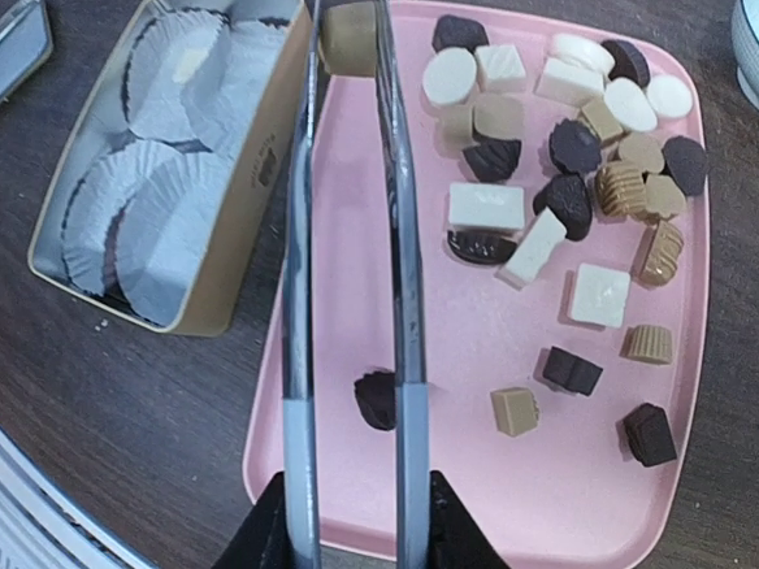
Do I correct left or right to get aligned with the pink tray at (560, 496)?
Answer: Confirmed: right.
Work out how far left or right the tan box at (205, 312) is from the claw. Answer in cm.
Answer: Roughly 7.1 centimetres left for the tan box at (205, 312).
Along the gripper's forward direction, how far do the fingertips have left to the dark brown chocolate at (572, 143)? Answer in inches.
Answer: Roughly 5.6 inches ahead of the tips.
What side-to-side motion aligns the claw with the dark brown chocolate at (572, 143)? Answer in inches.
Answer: I'd say 4.3 inches right.
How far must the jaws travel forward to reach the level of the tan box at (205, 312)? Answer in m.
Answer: Still 0.109 metres.
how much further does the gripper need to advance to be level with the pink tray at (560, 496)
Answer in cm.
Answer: 5.5 centimetres forward.
